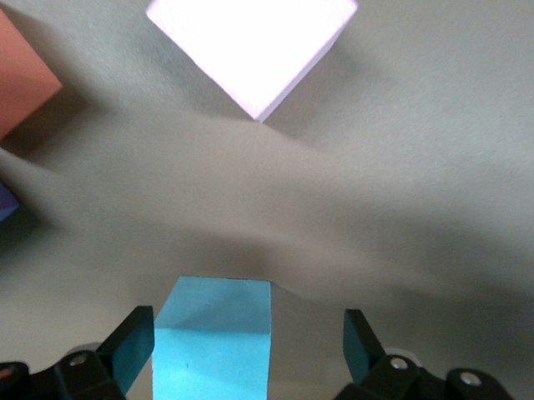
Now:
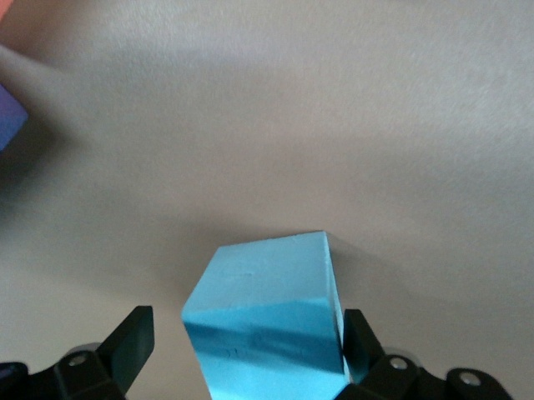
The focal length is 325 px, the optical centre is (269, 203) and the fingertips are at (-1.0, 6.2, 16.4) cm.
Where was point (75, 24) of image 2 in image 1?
[73, 140]
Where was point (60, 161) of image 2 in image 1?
[43, 242]
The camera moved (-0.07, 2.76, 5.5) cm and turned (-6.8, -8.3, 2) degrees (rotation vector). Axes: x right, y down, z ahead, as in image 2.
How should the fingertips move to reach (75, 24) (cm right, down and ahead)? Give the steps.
In image 1: (73, 140)
Lens distortion: small
Corrected for the turn = (73, 140) rotated by (6.8, 8.3, -2) degrees = (125, 111)
Parallax in y = 111 - 24 = 87 px
Pixels from centre = 111 - 203 = -92 px
Depth = (focal length * move down - pixels from centre * move ahead) / parallax = (325 * 2.76 - (-92) * 5.5) / 87 = (897 - (-506)) / 87 = 1403 / 87 = 16.1 cm
Right of the camera ≈ -9.8 cm
Down from the camera ≈ -9.0 cm
From the fingertips = (right, down, depth) - fingertips = (-9.8, -9.0, 16.1) - (-1.0, 6.2, 16.4) = (-8.8, -15.2, -0.3) cm
Between the fingers? no
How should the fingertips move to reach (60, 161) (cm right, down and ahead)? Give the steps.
In image 1: (43, 242)
Lens distortion: small
Corrected for the turn = (43, 242) rotated by (6.8, 8.3, -2) degrees = (109, 208)
Parallax in x = 109 - 60 = 49 px
Pixels from centre = 109 - 269 = -160 px
Depth = (focal length * move right - pixels from centre * move ahead) / parallax = (325 * (-0.07) - (-160) * 5.5) / 49 = (-22.75 - (-880)) / 49 = 857.25 / 49 = 17.5 cm
Right of the camera ≈ -11.4 cm
Down from the camera ≈ -2.3 cm
From the fingertips = (right, down, depth) - fingertips = (-11.4, -2.3, 17.5) - (-1.0, 6.2, 16.4) = (-10.4, -8.5, 1.1) cm
Between the fingers? no
